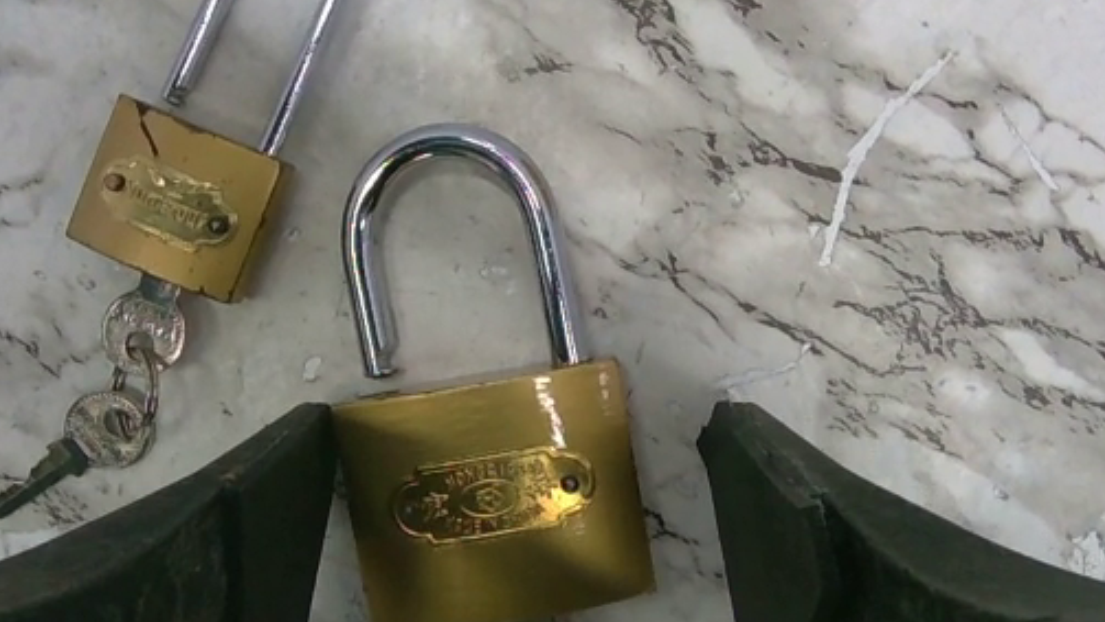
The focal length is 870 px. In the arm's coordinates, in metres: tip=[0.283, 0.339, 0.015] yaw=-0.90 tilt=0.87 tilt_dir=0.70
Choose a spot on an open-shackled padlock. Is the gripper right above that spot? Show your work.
Open-shackled padlock: at (493, 500)
Where the gripper would land: (522, 420)
Gap right in the image ~ -0.004 m
Gap up in the image ~ -0.012 m
Image right, in the arm's axes = (cos(yaw), sin(yaw)) = (cos(-0.90), sin(-0.90)) = (0.622, -0.783)
Image up, in the arm's axes = (-sin(yaw), cos(yaw)) = (0.783, 0.622)
Move = gap right * image right + gap up * image up = -0.004 * (0.622, -0.783) + (-0.012) * (0.783, 0.622) = (-0.012, -0.004) m
Goal = tip + move = (0.283, 0.339) + (-0.012, -0.004) = (0.271, 0.335) m
Distance to move = sqrt((-0.012)**2 + (-0.004)**2) = 0.013 m
Lined up (within 0.02 m)? 0.013 < 0.02, so yes
